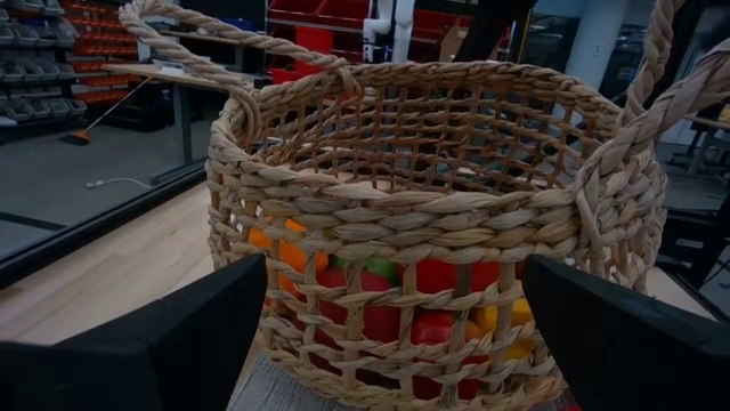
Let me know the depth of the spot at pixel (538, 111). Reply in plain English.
Depth: 32.7 centimetres.

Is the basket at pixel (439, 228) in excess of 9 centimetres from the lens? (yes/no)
Yes.

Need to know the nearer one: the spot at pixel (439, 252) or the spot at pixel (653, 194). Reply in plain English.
The spot at pixel (439, 252).

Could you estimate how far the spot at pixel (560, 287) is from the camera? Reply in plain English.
Roughly 9.0 centimetres.

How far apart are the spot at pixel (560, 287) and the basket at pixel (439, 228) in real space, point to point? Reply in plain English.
Straight line: 6.5 centimetres.

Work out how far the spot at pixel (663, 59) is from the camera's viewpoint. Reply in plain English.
Depth: 18.9 centimetres.

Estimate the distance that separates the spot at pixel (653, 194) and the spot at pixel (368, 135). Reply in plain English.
They're about 25.3 centimetres apart.

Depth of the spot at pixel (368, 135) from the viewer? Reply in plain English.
The depth is 38.3 centimetres.

